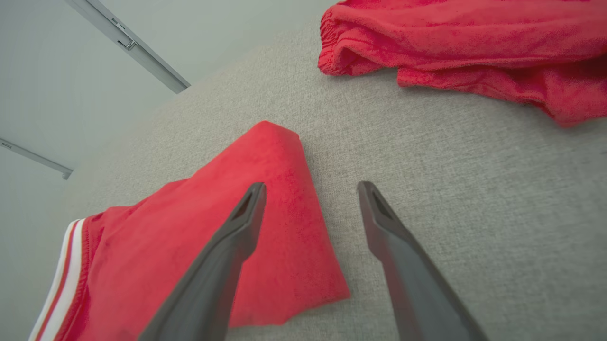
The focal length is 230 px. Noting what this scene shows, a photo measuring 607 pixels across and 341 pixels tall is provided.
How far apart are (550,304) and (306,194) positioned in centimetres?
10.9

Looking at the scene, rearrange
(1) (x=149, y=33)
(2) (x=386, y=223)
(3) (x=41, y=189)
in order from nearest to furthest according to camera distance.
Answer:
(2) (x=386, y=223) → (1) (x=149, y=33) → (3) (x=41, y=189)

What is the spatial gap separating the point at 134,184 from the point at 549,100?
1.211ft

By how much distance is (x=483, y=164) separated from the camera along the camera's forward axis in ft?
0.36

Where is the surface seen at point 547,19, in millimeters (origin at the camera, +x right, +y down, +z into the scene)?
(102, -62, 92)

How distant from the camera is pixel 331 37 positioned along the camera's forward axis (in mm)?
175

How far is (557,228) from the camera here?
90mm

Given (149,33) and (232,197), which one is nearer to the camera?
(232,197)

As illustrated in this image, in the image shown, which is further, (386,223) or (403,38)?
(403,38)

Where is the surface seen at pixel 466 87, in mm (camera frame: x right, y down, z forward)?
(90, -44, 127)

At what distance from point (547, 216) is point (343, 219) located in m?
0.09

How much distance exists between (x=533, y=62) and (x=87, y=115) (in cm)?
112.8

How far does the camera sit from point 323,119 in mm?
172

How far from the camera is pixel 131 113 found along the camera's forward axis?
802 millimetres

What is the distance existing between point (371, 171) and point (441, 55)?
72 mm

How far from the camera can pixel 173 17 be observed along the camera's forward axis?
1.858 feet

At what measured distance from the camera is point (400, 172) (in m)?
0.13

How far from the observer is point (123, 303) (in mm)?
131

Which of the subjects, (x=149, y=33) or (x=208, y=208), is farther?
(x=149, y=33)

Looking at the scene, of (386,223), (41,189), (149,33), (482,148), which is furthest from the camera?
(41,189)

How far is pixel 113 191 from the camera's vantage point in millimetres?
316

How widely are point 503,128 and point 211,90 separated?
29.3 centimetres

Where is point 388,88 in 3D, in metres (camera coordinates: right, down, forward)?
(0.057, -0.053, 0.155)
